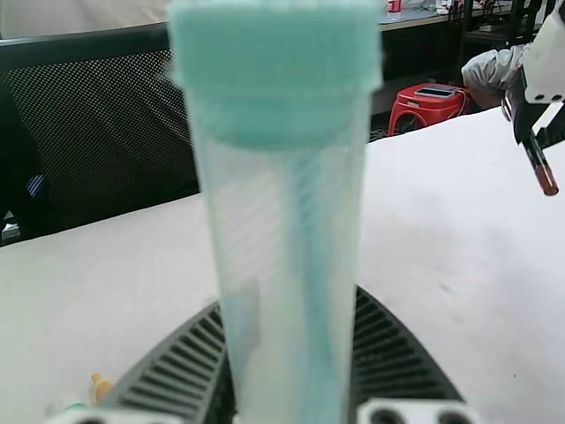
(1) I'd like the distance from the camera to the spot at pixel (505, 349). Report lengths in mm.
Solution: I'd say 254 millimeters.
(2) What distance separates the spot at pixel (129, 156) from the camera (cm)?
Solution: Looks like 62.8 centimeters.
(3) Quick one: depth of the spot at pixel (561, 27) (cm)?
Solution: Roughly 23.3 centimeters from the viewpoint.
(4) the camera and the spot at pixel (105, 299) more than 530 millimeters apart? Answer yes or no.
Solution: No.
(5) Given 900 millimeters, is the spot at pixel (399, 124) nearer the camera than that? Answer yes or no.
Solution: No.
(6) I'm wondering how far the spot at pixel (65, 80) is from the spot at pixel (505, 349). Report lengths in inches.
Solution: The distance is about 23.4 inches.
